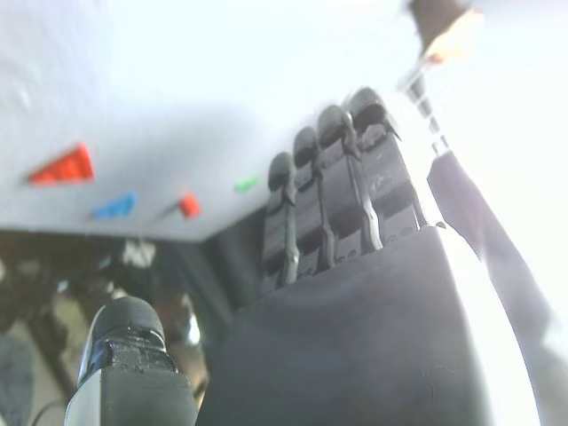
how far is it pixel x=85, y=54 to pixel x=27, y=94
A. 43 millimeters
B. 64 millimeters
C. 29 millimeters
D. 20 millimeters
=> A.
How far into the scene is pixel x=244, y=232, counting from the camera?
A. 1014 millimeters
B. 556 millimeters
=> A.
depth check: pixel x=56, y=30 vs pixel x=27, y=94, which is farther
A. pixel x=56, y=30
B. pixel x=27, y=94
=> B.
Quick one: how much further out is pixel x=2, y=171 than pixel x=85, y=54?
A. 73 millimeters
B. 127 millimeters
C. 24 millimeters
D. 42 millimeters
=> D.
